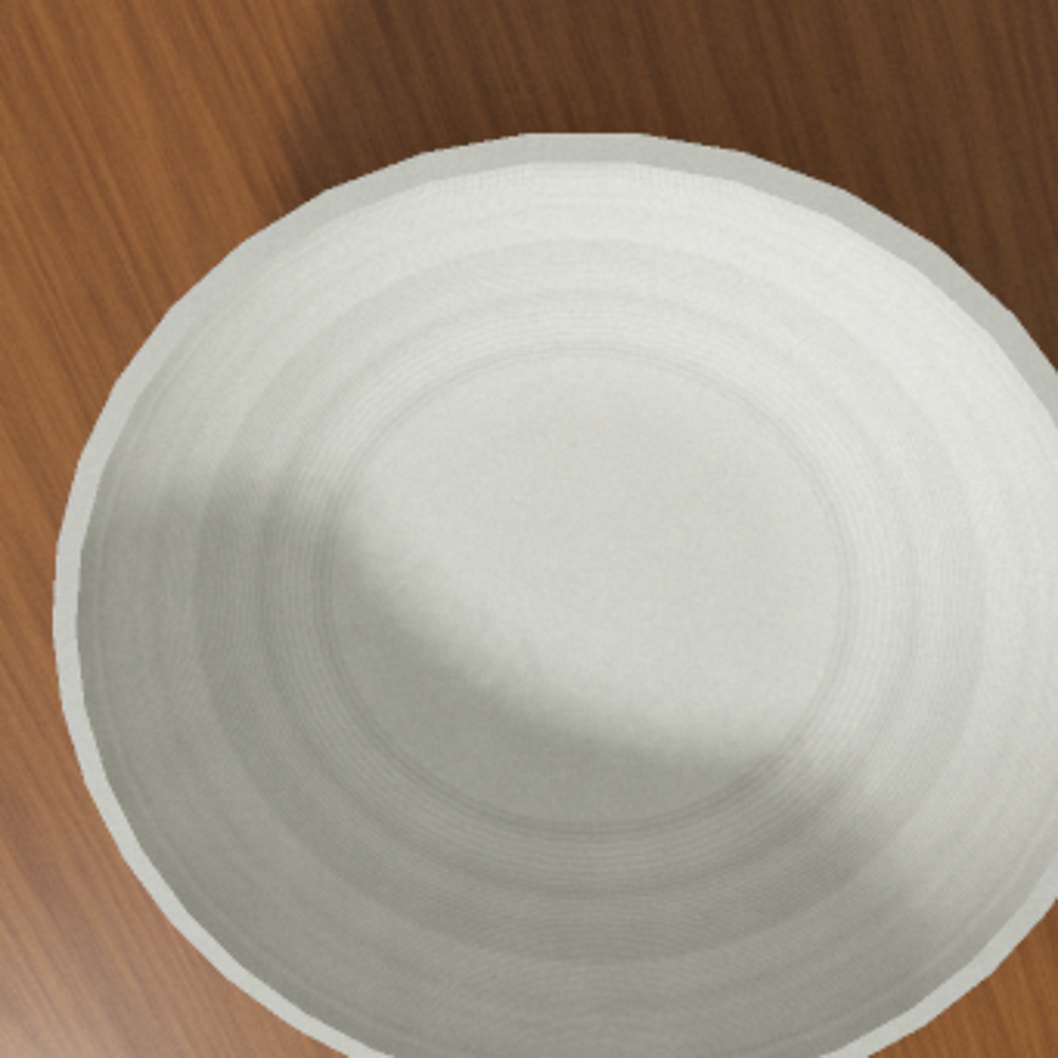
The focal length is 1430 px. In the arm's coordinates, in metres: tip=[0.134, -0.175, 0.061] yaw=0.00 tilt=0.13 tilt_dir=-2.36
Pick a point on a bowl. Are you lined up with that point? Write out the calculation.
Bowl: pixel (597, 625)
Where the gripper would land: (619, 587)
Error right in the picture ≈ -0.003 m
Error up in the picture ≈ -0.006 m
Picture right, in the arm's axes = (cos(yaw), sin(yaw)) = (cos(0.00), sin(0.00)) = (1.000, 0.000)
Picture up, in the arm's axes = (-sin(yaw), cos(yaw)) = (0.000, 1.000)
Move = error right * picture right + error up * picture up = -0.003 * (1.000, 0.000) + (-0.006) * (0.000, 1.000) = (-0.003, -0.006) m
Target = tip + move = (0.134, -0.175) + (-0.003, -0.006) = (0.131, -0.181) m
Distance to move = sqrt((-0.003)^2 + (-0.006)^2) = 0.007 m
Lined up (within 0.02 m)? 0.007 < 0.02, so yes
